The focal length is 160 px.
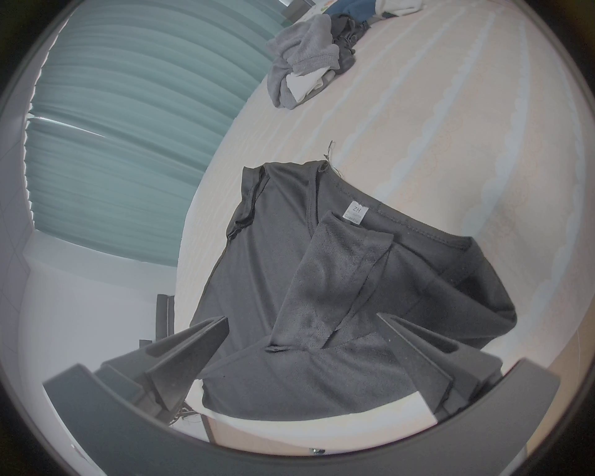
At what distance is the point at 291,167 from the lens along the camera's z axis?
212mm

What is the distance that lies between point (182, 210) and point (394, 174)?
1975 millimetres

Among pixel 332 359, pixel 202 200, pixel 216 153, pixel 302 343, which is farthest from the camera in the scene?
pixel 216 153

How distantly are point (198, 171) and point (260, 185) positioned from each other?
144.9cm

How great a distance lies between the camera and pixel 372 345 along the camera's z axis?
99mm

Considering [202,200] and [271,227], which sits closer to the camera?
[271,227]

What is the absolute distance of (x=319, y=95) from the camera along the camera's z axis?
24.9cm

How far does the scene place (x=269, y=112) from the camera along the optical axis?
1.374ft

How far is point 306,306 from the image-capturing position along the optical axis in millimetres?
139

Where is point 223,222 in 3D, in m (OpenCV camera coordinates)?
(-0.209, -0.044, 0.429)

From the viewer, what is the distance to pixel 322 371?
0.380 ft

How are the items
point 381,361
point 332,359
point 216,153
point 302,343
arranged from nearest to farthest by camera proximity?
point 381,361 → point 332,359 → point 302,343 → point 216,153

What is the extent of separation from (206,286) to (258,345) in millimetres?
297

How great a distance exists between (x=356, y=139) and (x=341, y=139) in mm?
24

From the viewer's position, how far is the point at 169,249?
184.6cm

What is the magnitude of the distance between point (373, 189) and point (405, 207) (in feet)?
0.12

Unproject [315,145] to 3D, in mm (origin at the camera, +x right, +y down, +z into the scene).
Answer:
(28, -138, 218)

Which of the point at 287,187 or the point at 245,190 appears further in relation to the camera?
the point at 245,190

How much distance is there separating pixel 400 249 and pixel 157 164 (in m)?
1.80

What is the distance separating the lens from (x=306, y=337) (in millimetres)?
135

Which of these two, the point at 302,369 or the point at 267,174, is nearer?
the point at 302,369

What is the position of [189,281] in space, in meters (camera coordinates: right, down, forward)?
(-0.491, 0.200, 0.635)

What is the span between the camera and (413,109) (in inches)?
4.74
